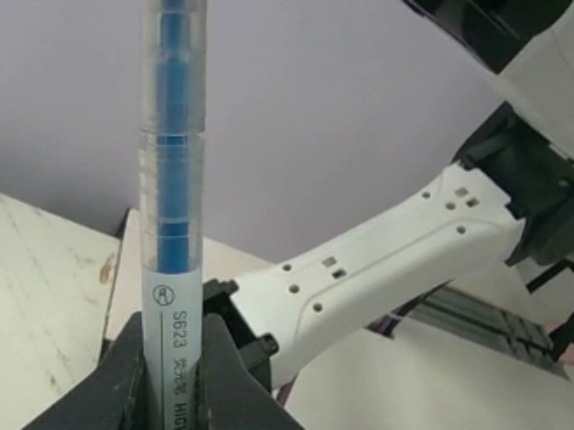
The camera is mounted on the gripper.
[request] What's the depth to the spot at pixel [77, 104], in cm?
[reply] About 63.4 centimetres.
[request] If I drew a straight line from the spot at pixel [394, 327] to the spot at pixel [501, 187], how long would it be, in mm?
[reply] Looks like 344 millimetres.
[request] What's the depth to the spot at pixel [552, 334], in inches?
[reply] 39.4 inches, roughly.
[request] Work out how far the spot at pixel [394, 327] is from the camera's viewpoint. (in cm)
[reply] About 77.9 centimetres from the camera.
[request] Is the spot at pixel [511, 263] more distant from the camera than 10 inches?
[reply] yes
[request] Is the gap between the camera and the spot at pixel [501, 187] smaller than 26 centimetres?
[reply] no
